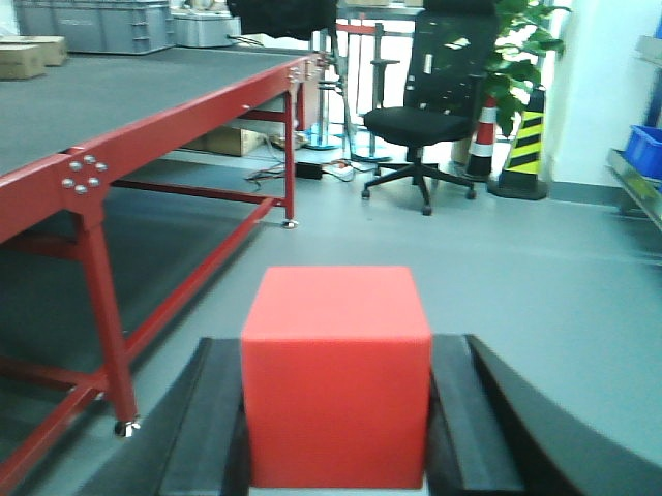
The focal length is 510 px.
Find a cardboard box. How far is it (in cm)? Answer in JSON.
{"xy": [22, 61], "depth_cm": 169.9}
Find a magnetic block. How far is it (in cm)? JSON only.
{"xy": [336, 338], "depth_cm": 8.4}
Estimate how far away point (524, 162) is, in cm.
296.9
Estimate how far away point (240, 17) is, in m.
2.508
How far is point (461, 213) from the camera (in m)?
2.745
